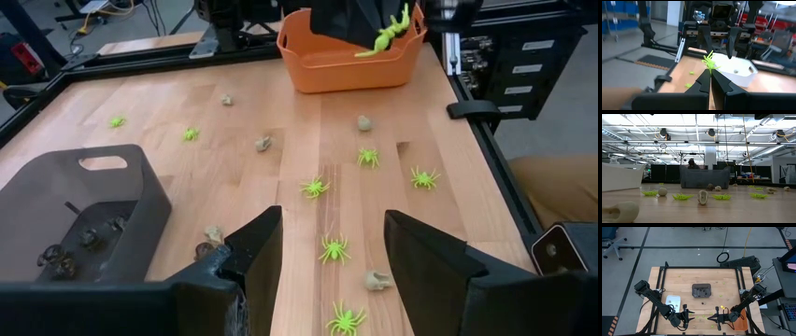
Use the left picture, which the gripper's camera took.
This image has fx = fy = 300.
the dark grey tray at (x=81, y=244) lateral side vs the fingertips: left
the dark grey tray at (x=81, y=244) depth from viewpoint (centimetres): 32
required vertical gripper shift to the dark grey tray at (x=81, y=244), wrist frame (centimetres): 13 down
